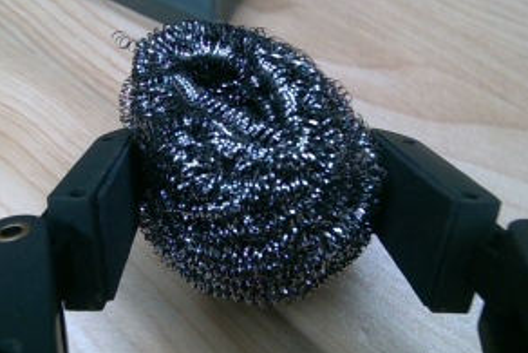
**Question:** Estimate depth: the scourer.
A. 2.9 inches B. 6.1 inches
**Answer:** A.

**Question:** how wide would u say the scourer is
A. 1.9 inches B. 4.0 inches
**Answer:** A.

